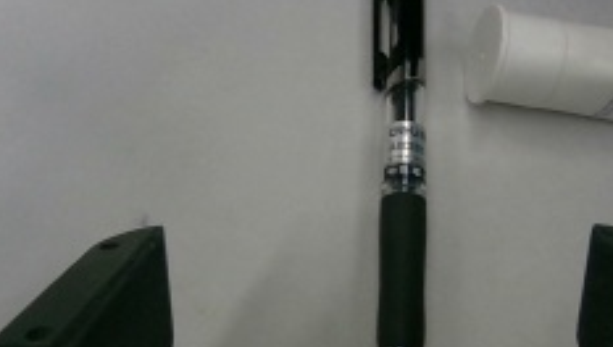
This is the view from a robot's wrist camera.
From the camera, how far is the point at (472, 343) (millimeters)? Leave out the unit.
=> 137
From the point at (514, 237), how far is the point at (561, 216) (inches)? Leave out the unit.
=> 0.6
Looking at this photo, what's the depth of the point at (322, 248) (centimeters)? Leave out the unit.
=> 14.6
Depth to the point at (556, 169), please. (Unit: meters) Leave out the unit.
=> 0.162
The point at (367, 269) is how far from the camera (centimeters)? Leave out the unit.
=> 14.4
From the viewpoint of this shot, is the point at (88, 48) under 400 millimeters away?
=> yes
